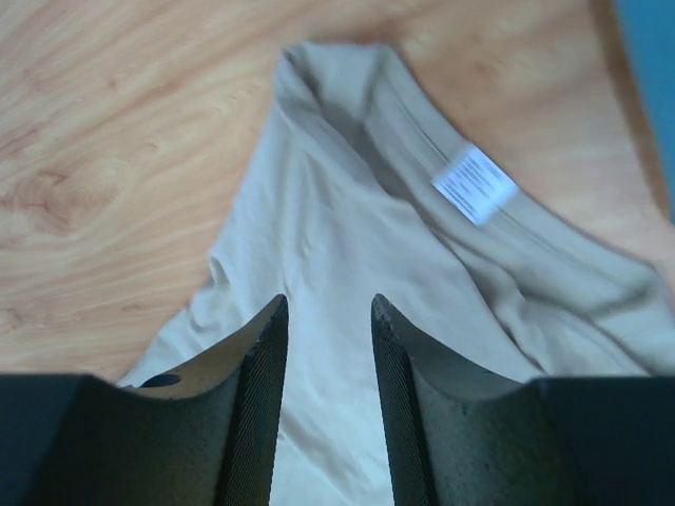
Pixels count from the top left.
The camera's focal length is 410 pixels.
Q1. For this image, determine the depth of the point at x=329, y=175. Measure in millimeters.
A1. roughly 244 millimeters

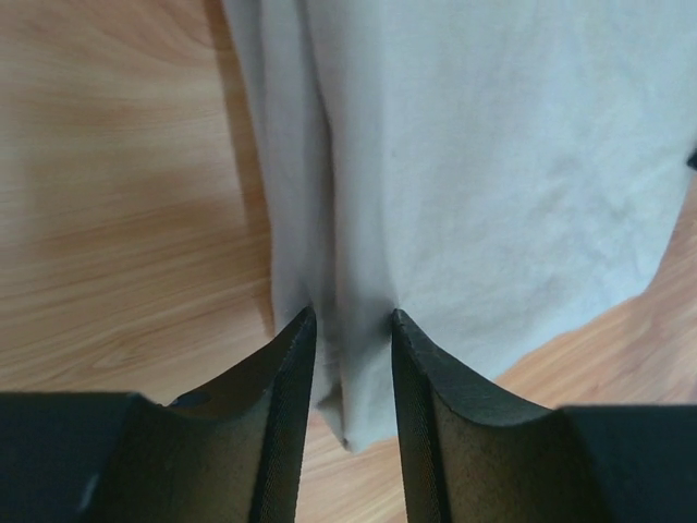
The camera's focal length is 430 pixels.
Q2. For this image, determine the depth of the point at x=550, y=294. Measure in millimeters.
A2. roughly 212 millimeters

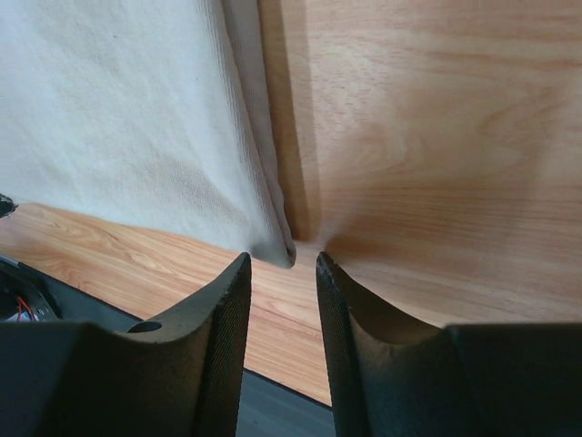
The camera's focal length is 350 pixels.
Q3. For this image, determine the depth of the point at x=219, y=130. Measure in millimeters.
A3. roughly 123 millimeters

